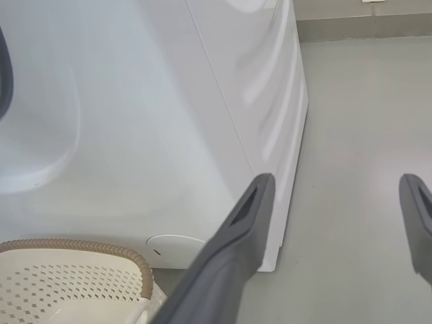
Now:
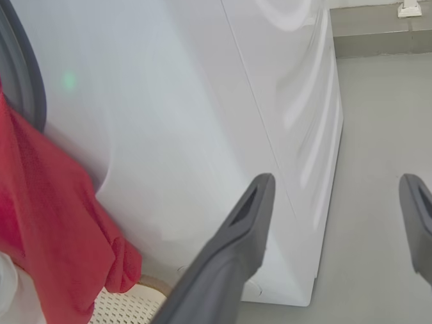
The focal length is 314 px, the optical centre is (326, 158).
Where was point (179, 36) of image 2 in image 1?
[141, 15]
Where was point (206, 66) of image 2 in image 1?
[167, 42]
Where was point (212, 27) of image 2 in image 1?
[172, 7]
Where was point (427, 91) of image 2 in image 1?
[388, 74]
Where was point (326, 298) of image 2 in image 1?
[290, 265]
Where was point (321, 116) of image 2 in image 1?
[284, 96]
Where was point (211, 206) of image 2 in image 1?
[176, 176]
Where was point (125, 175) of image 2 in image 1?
[92, 148]
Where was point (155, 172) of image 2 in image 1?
[122, 144]
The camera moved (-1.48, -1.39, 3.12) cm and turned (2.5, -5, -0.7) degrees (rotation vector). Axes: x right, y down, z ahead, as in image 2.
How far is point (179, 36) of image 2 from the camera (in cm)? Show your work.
In image 1: (141, 15)
Lens distortion: small
Corrected for the turn = (141, 15) rotated by (-2.5, 5, 0.7) degrees = (181, 35)
Disparity in x = 181 - 179 = 2 px, too small to triangulate
Depth by eye ~ 17.0 cm
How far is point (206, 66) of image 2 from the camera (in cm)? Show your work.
In image 1: (167, 42)
Lens distortion: small
Corrected for the turn = (167, 42) rotated by (-2.5, 5, 0.7) degrees = (203, 60)
Disparity in y = 60 - 66 = -6 px, too small to triangulate
Depth by eye ~ 19.0 cm
